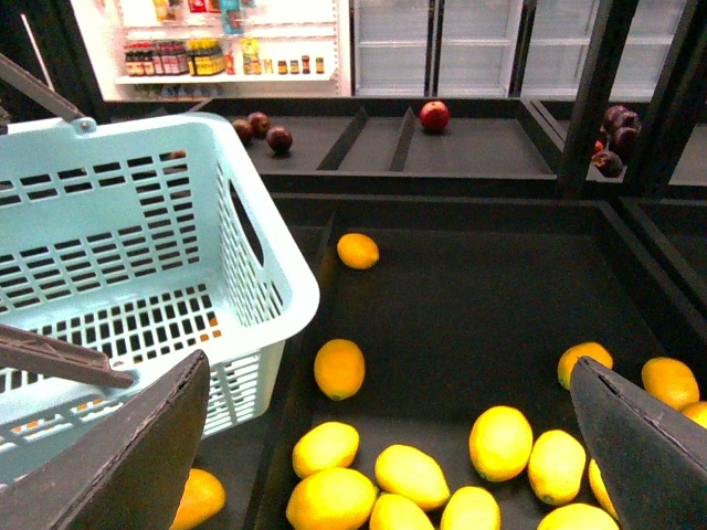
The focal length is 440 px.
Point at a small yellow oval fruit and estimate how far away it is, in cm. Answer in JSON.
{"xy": [502, 433], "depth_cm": 48.7}
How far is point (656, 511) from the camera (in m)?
0.076
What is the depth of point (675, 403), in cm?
53.8
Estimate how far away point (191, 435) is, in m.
0.090
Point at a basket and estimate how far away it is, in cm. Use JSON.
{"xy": [148, 248], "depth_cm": 48.2}
